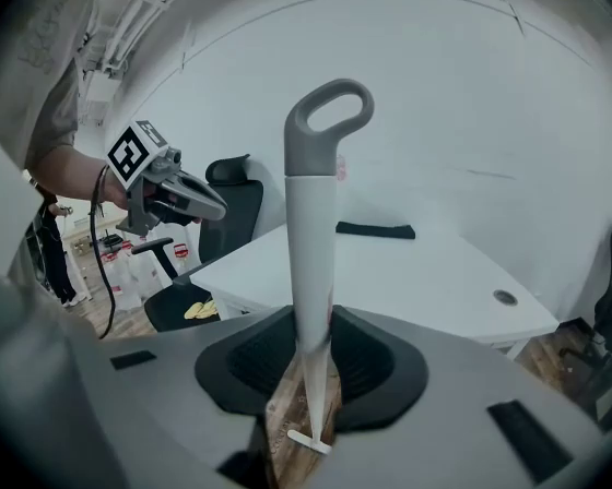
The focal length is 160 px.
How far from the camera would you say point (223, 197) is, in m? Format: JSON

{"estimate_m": 0.838}

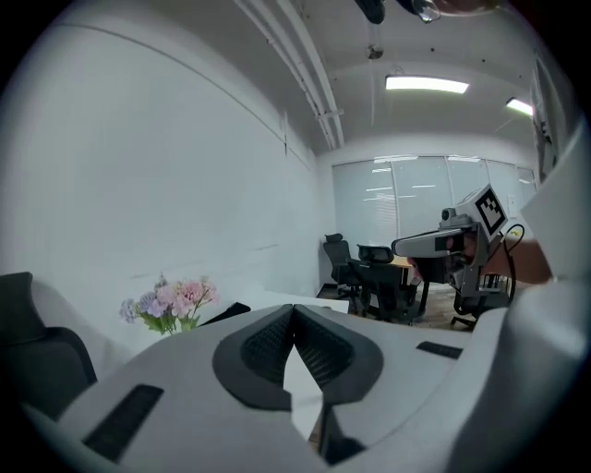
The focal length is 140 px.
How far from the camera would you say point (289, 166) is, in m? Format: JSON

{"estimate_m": 1.374}

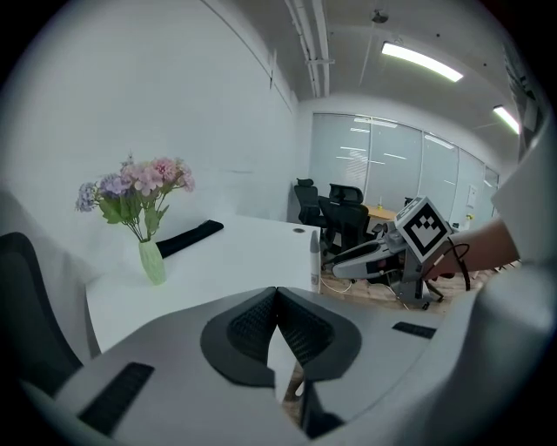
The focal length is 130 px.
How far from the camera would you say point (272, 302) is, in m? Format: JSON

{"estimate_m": 0.090}

